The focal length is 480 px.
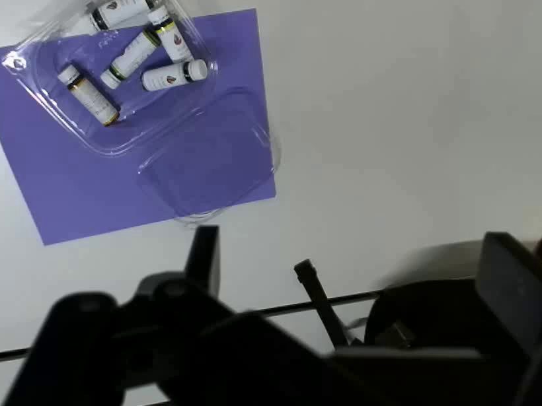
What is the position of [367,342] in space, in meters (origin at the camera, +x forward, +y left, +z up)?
(0.875, -0.171, -0.249)

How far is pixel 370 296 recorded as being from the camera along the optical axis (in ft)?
2.81

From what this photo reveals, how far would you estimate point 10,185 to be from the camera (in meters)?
0.60

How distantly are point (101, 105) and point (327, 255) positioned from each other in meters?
0.42

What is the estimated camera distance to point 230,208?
69.9cm

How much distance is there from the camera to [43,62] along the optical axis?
0.54 meters

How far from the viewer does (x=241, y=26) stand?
58.1 centimetres

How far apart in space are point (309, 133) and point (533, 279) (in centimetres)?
55.7

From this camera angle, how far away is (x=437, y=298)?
808 mm

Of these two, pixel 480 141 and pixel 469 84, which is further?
pixel 480 141

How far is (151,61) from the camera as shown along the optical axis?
568 millimetres

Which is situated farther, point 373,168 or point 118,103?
point 373,168

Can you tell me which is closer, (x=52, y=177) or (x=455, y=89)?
(x=52, y=177)

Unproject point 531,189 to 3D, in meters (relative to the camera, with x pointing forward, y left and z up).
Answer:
(0.834, -0.442, 0.024)

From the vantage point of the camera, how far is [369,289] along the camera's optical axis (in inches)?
33.51

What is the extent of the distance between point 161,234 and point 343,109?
311 millimetres

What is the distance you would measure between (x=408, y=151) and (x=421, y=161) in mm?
30

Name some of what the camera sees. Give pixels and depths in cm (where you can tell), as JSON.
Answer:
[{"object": "clear container", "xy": [56, 110]}, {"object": "lid", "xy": [215, 151], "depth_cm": 65.0}, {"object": "purple sheet", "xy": [54, 196], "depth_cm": 62.2}]
